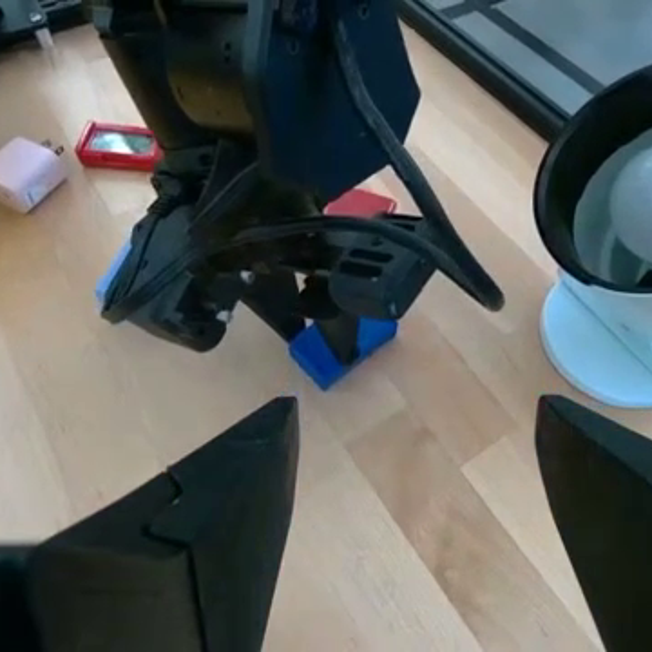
Along the gripper's pointing direction, how far is the fingertip plane from the blue block at pixel <308, 346>? Round it. Reply in plain English.
The forward offset of the blue block at pixel <308, 346> from the gripper's fingertips along the tool axis is 9 inches.
Is the arm lined up on the blue block at pixel <308, 346>, give or take 2 inches?
nope
